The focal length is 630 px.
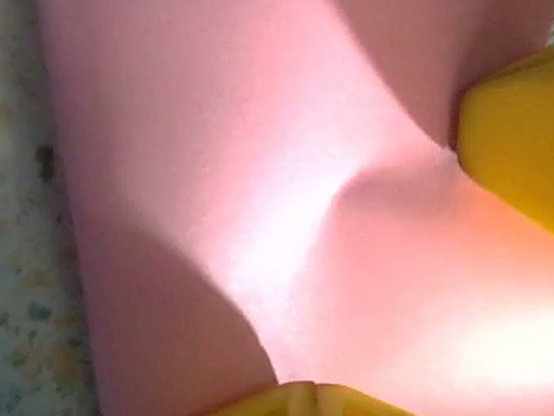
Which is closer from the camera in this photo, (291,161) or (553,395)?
(291,161)

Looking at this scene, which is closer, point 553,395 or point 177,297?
point 177,297

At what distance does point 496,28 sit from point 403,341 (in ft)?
0.193

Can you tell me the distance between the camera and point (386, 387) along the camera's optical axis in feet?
0.337

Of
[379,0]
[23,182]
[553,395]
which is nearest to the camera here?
[23,182]

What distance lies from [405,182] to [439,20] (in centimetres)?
2.8

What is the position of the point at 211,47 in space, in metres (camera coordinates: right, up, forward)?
(-0.009, 0.021, 0.082)

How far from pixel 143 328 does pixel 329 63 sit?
1.81 inches

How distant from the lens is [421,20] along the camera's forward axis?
102 millimetres

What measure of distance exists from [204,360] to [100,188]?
27mm

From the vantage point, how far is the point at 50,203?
7.6cm

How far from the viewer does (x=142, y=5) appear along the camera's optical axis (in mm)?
77

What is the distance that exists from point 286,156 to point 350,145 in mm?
12

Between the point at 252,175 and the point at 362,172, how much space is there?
0.77 inches

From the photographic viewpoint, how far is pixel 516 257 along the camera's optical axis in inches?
4.62

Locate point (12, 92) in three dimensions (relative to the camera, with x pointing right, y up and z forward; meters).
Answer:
(-0.031, 0.013, 0.073)

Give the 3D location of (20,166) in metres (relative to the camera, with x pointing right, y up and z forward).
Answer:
(-0.030, 0.005, 0.074)

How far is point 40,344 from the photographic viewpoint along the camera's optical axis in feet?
0.252

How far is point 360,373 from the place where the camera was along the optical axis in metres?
0.100

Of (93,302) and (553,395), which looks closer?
(93,302)

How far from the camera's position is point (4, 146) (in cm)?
7.3

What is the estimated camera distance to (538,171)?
3.71 inches

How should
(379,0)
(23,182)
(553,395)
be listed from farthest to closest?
(553,395) > (379,0) > (23,182)
